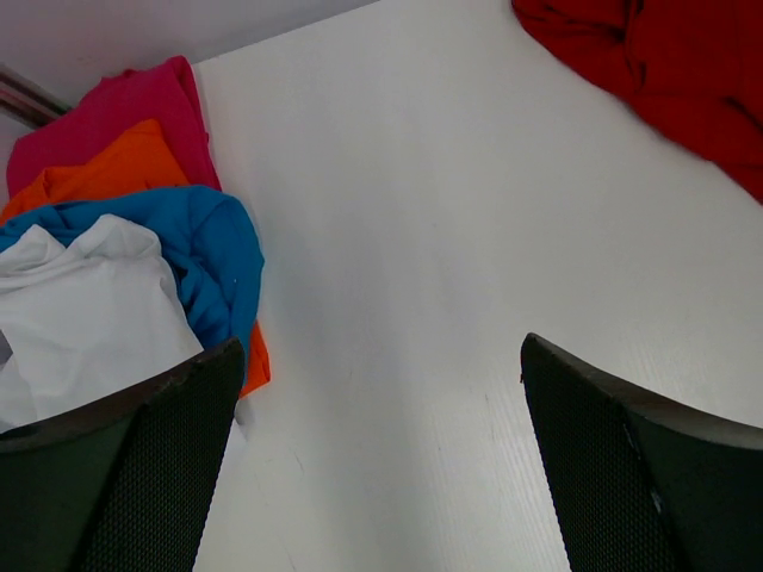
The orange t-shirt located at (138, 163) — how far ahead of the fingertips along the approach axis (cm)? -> approximately 26.1 cm
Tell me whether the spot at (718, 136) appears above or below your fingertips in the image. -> above
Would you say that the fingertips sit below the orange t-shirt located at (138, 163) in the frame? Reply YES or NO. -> YES
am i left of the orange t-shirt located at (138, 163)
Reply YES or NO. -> NO
